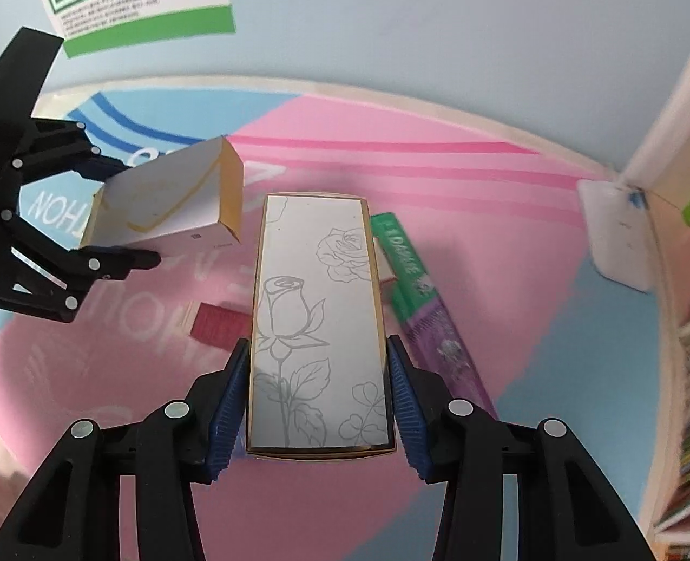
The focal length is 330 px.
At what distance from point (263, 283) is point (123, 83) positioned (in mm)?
651

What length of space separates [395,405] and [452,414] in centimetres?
2.8

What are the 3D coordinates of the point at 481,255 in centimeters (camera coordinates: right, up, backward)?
(13.0, 2.2, -29.7)

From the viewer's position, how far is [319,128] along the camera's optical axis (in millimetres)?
373

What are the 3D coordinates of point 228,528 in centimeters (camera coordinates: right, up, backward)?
(-8.3, -19.1, -18.9)

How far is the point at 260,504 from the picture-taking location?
0.658 feet

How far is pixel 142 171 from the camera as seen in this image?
6.98 inches

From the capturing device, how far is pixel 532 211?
0.324m

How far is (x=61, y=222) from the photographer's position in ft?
1.013

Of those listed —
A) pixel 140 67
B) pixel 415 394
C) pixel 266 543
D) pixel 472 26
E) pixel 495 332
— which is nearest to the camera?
pixel 415 394

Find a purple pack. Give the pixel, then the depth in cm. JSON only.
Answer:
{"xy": [444, 350], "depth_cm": 25.2}

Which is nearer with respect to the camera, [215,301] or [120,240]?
[120,240]

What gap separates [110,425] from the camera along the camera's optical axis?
8.50 inches

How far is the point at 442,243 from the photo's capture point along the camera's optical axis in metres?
0.302

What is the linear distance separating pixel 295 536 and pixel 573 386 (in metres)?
0.264

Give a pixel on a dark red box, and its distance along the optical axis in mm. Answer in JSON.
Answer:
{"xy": [219, 325], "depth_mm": 233}

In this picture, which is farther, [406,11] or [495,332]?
[406,11]

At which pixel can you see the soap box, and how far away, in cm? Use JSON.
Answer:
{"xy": [173, 198], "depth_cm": 16.7}

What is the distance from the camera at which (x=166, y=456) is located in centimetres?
5.9

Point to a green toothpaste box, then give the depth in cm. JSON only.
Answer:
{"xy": [403, 263], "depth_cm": 29.0}

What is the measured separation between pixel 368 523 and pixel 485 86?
1.634 ft
